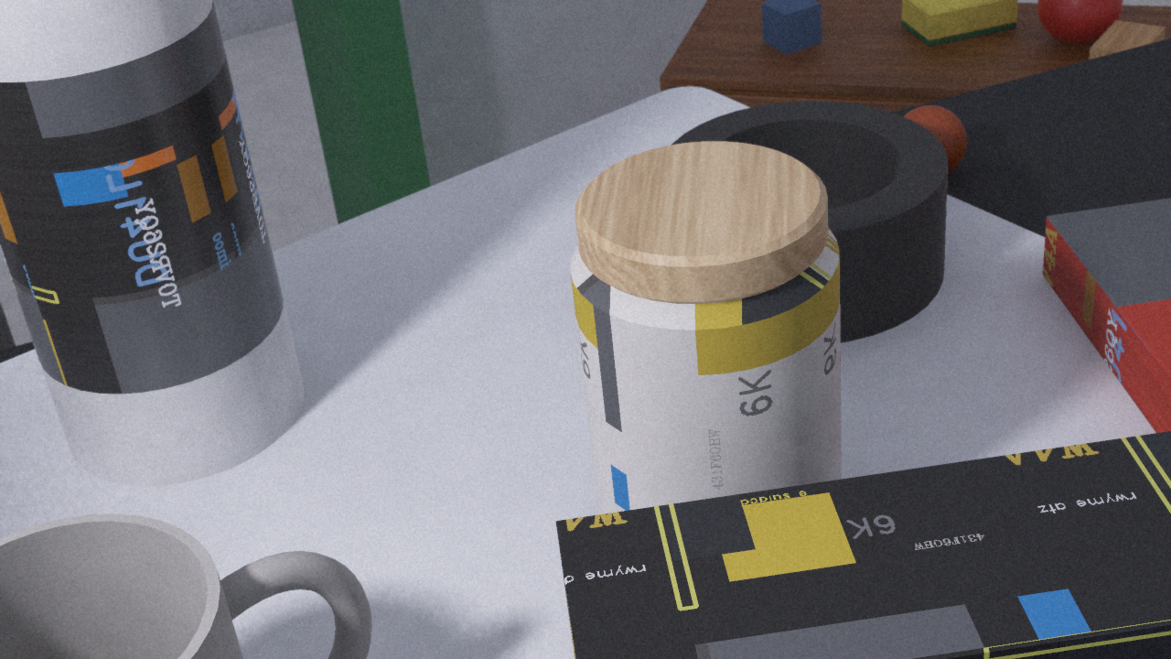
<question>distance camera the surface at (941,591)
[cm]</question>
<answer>37.6</answer>
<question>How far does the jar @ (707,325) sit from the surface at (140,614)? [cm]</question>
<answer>17.2</answer>
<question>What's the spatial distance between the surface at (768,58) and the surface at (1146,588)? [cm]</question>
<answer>134.3</answer>
